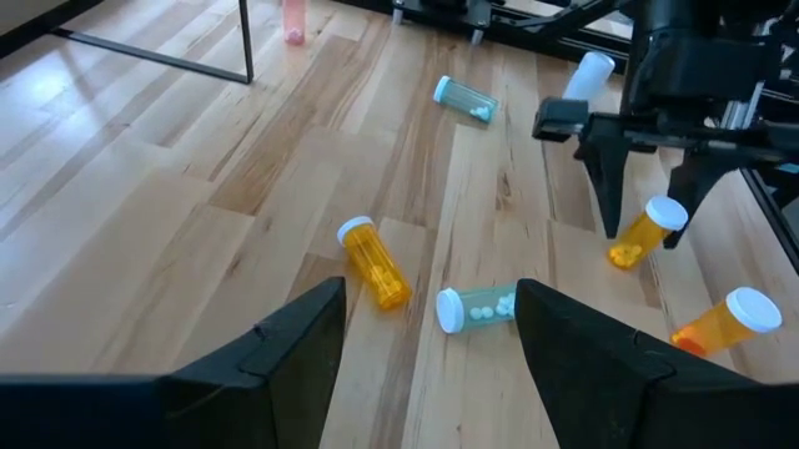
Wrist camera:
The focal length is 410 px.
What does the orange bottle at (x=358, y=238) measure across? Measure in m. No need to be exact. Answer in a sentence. The orange bottle at (x=358, y=238) measures 0.02 m across.
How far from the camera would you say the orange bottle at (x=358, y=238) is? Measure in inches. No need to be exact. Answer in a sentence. From the lens, the orange bottle at (x=358, y=238) is about 11 in away.
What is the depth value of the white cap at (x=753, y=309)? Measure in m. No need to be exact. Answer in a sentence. Looking through the camera, the white cap at (x=753, y=309) is about 0.23 m away.
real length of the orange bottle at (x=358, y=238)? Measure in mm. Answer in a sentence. The real-world length of the orange bottle at (x=358, y=238) comes to approximately 64 mm.
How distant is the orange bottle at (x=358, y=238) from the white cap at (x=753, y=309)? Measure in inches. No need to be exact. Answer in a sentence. The distance separating the white cap at (x=753, y=309) and the orange bottle at (x=358, y=238) is roughly 10 in.
